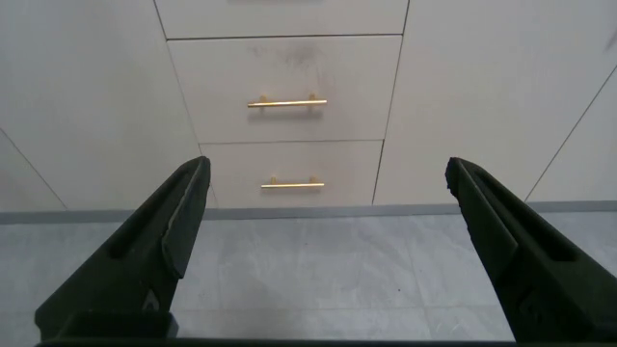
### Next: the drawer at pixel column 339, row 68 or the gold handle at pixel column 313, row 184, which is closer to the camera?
The drawer sits closer.

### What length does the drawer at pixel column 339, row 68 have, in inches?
16.4 inches or so.

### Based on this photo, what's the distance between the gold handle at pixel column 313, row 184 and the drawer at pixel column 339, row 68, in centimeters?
Around 31.5 centimeters.

